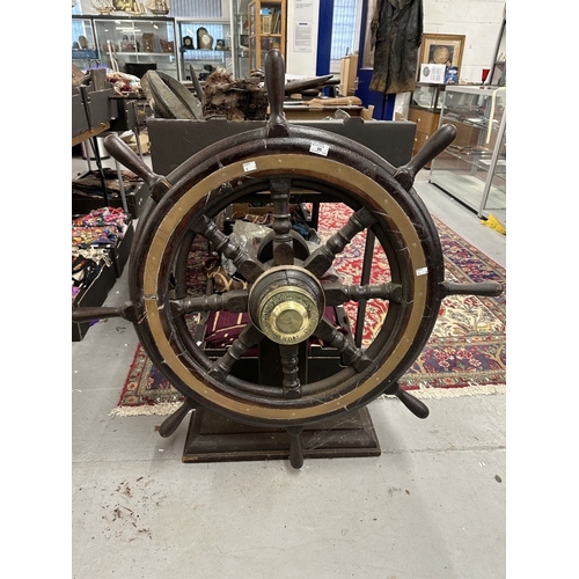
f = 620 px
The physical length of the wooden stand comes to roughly 0.6 m.
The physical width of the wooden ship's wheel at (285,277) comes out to 1.0 m.
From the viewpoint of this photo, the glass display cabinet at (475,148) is 4.1 m away.
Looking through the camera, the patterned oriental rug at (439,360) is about 2.3 m away.
